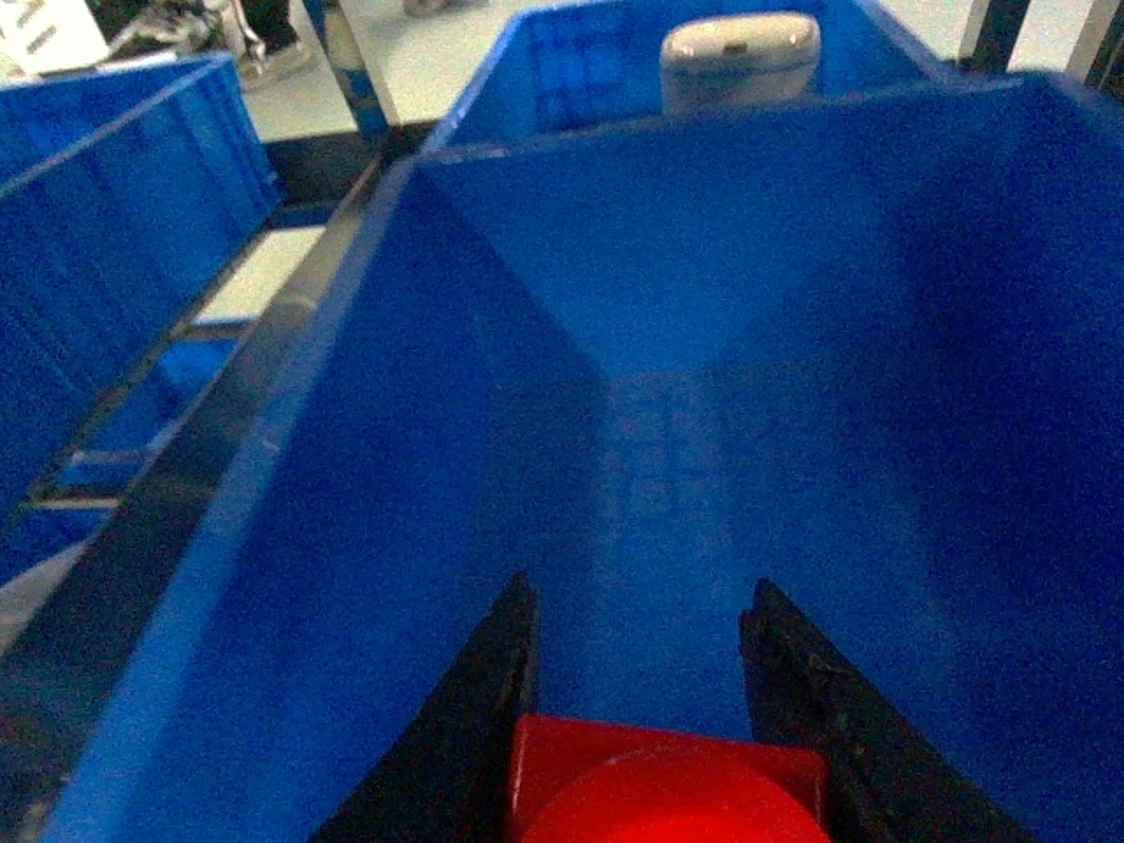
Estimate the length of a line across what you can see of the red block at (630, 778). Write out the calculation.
True span ≈ 3.3 cm
Edge pixels: (510, 778), (826, 778)
Span in the image = 826 − 510 = 316 px
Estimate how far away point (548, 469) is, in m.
0.44
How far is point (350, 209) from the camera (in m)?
0.72
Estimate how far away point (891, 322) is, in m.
0.45
